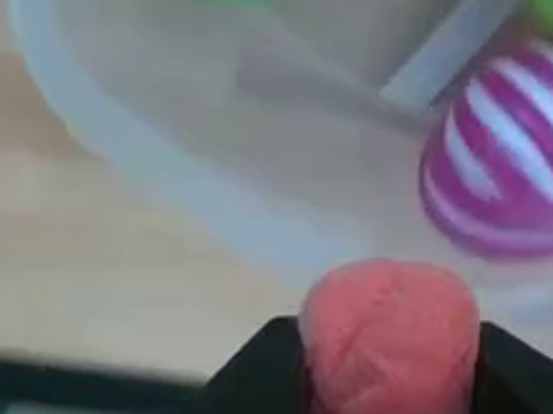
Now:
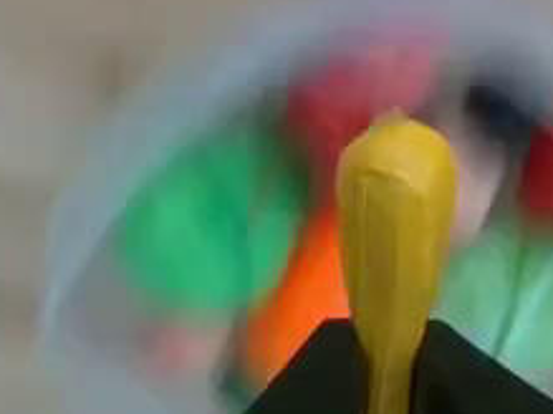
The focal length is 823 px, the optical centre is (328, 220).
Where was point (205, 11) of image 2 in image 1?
out of view
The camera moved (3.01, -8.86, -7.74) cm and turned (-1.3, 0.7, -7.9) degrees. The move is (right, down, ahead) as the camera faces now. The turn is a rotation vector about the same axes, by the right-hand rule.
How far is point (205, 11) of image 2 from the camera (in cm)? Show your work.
Match in image 1: out of view, so can't triangulate
Estimated depth ~ 21.7 cm
